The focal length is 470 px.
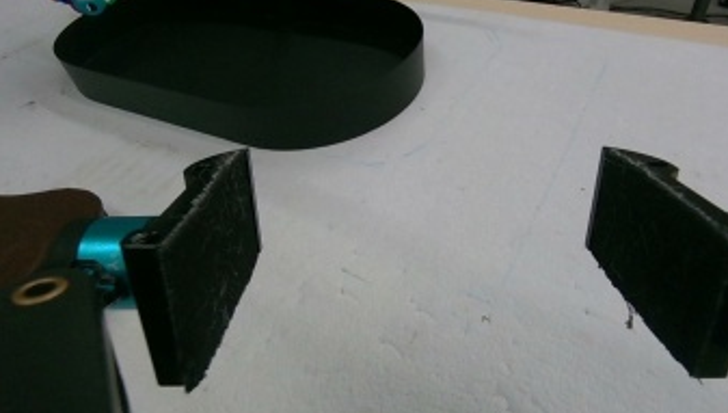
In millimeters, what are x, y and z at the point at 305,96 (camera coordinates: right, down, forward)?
(-38, -73, 314)

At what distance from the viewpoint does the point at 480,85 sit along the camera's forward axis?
0.298m

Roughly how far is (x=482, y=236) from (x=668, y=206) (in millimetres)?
132

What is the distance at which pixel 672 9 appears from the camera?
1.621 metres

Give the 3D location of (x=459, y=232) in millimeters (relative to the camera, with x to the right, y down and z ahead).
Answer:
(44, 12, 214)

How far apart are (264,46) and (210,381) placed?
0.909 feet

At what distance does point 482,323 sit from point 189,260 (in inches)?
5.16

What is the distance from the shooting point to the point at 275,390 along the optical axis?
0.174m

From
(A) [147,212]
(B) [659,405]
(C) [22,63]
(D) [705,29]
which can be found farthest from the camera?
(C) [22,63]

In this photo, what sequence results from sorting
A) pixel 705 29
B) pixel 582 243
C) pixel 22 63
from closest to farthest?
pixel 582 243
pixel 705 29
pixel 22 63

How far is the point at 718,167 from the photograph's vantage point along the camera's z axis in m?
0.219

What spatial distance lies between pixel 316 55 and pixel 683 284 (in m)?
0.319

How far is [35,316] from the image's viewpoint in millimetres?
64

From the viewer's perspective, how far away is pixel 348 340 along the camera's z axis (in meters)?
0.184

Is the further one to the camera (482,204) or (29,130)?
(29,130)

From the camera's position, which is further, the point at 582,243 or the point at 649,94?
the point at 649,94

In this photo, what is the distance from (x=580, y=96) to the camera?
0.275m

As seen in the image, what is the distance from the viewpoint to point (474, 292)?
7.51 inches

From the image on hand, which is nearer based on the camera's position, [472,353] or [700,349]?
[700,349]

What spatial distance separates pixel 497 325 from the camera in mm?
179

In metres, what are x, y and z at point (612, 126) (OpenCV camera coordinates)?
(0.137, -0.044, 0.252)

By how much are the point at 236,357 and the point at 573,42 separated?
0.295 metres
